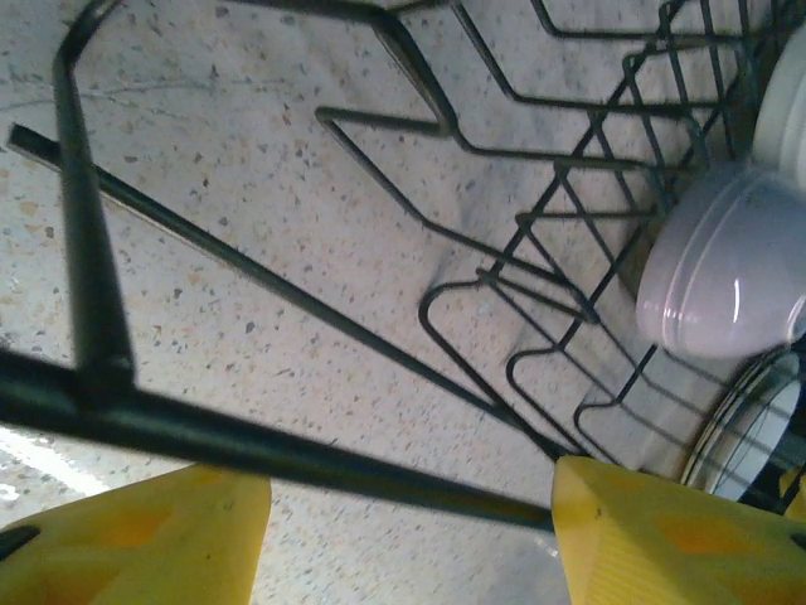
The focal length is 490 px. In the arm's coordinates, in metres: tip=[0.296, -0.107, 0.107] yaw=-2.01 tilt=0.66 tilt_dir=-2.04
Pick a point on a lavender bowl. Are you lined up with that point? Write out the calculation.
Lavender bowl: at (718, 270)
Going straight down, the gripper lands at: (230, 295)
Error right in the picture ~ 0.215 m
Error up in the picture ~ -0.026 m, ignoring height (the point only appears above the landing spot because of the viewpoint)
Picture right, in the arm's axes = (cos(yaw), sin(yaw)) = (cos(-2.01), sin(-2.01)) = (-0.425, -0.905)
Picture up, in the arm's axes = (-sin(yaw), cos(yaw)) = (0.905, -0.425)
Move = error right * picture right + error up * picture up = 0.215 * (-0.425, -0.905) + (-0.026) * (0.905, -0.425) = (-0.115, -0.184) m
Target = tip + move = (0.296, -0.107) + (-0.115, -0.184) = (0.181, -0.291) m
Length of the move = sqrt((-0.115)**2 + (-0.184)**2) = 0.217 m
Lined up (within 0.02 m)? 0.217 >= 0.02, so no
